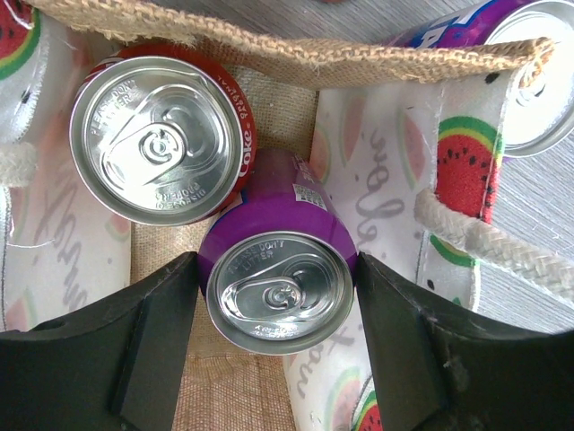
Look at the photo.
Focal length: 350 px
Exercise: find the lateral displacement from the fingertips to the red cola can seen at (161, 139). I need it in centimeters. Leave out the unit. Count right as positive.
-3.6
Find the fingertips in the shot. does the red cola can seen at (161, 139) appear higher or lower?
higher
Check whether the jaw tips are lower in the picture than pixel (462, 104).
yes
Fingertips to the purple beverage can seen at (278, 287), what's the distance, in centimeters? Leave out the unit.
2.3
